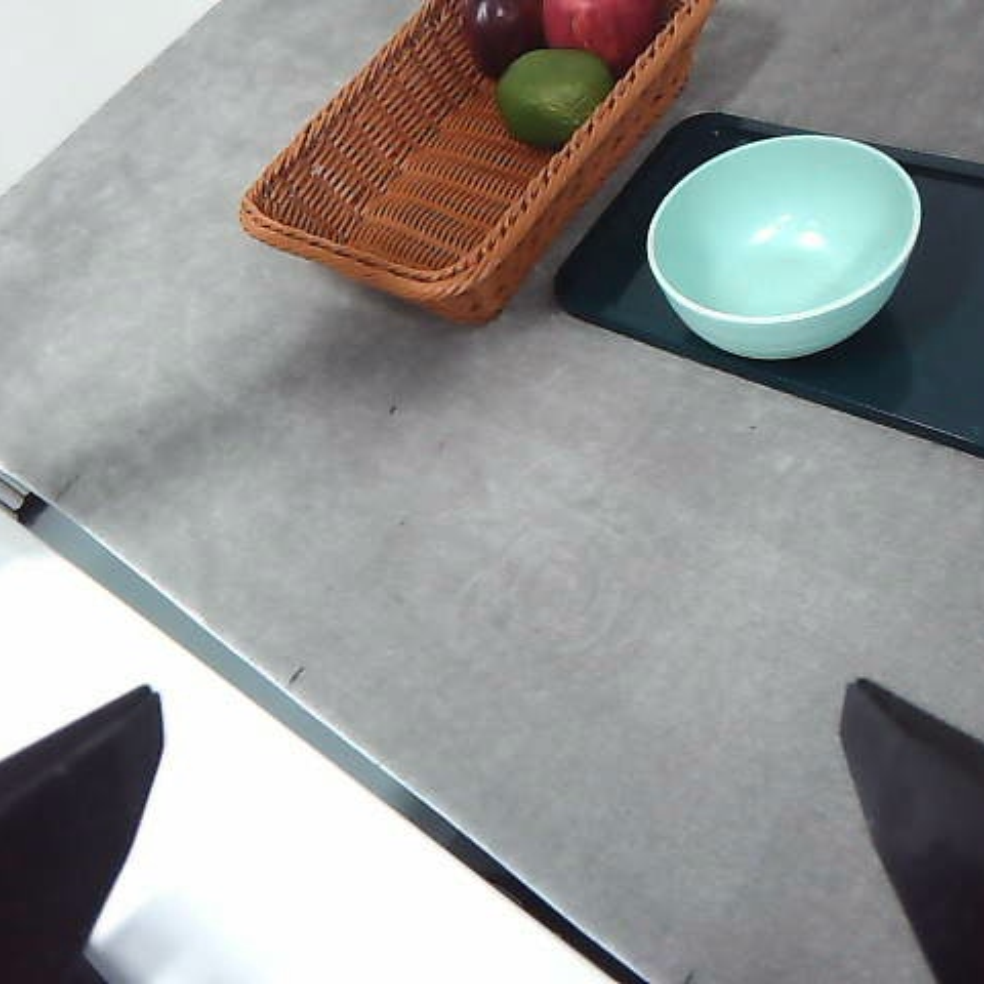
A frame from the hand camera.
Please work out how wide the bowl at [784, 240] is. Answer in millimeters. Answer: 121 mm
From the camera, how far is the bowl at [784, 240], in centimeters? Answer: 48.0 cm
